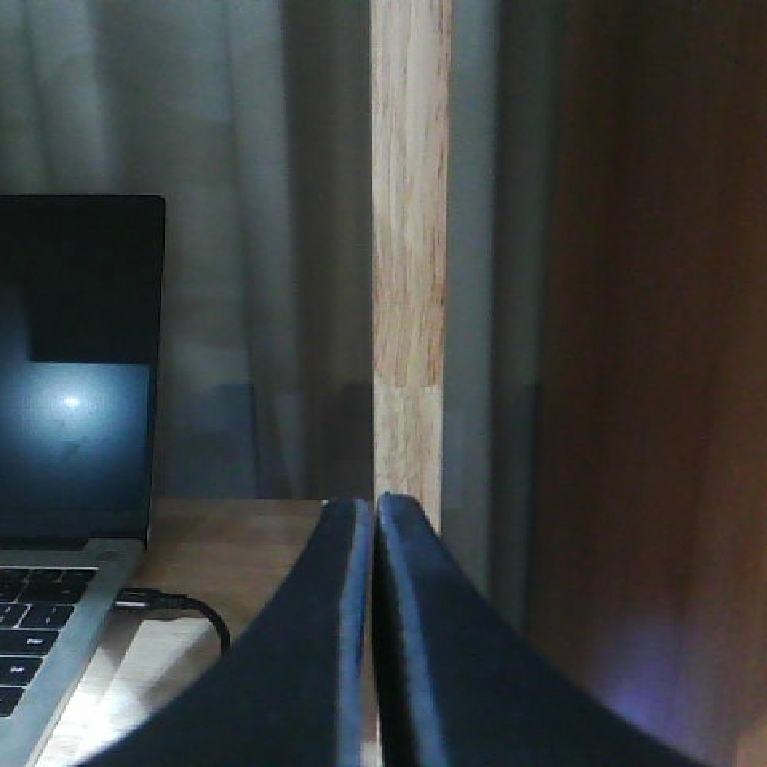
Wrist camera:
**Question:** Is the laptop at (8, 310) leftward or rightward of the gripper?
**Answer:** Confirmed: left.

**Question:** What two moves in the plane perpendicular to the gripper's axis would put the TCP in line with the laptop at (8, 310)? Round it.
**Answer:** Shift 0.22 meters left and 0.08 meters down.

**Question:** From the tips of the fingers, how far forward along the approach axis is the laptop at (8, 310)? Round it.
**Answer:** Around 0.37 meters forward.

